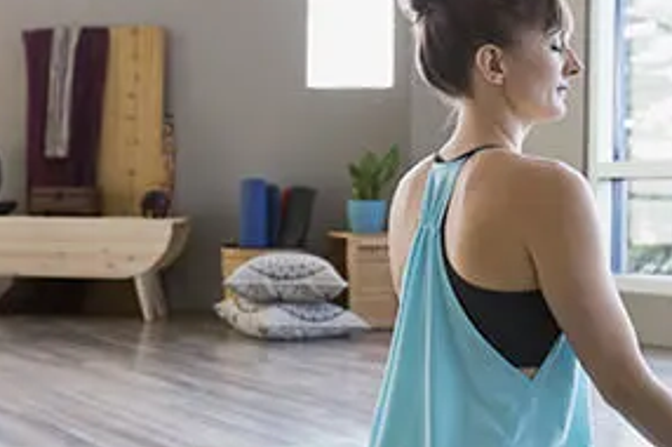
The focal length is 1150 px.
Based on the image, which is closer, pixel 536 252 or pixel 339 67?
pixel 536 252

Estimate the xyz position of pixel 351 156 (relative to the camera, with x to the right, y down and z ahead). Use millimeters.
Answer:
(77, -338, 5785)

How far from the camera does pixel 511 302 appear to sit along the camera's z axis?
1.50 m

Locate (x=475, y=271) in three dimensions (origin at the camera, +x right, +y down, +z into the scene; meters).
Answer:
(0.18, 0.06, 1.51)

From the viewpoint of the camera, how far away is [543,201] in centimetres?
146

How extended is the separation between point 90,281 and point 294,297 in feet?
4.98

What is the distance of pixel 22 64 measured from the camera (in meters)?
6.11

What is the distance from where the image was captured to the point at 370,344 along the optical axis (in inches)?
185

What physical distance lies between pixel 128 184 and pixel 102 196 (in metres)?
0.15

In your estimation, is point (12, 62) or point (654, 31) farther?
point (12, 62)

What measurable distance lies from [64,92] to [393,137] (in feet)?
5.63

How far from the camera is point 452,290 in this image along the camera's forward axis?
1.54m

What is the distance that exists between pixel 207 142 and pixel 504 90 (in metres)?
4.46

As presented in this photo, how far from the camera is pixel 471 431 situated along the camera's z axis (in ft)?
5.01

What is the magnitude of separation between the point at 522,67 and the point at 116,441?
1.61m

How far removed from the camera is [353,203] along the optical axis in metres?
5.23

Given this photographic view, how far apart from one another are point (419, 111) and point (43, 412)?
2922 millimetres

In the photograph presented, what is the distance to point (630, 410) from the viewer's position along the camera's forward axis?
1463 mm

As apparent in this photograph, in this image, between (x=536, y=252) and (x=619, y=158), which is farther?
(x=619, y=158)

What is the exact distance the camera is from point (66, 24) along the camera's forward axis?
6.03 meters

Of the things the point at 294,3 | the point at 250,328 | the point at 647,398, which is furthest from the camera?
the point at 294,3

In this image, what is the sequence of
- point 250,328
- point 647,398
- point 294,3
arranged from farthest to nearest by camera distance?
point 294,3 → point 250,328 → point 647,398

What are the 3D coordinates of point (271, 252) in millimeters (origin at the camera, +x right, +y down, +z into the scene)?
(-296, 134, 5260)
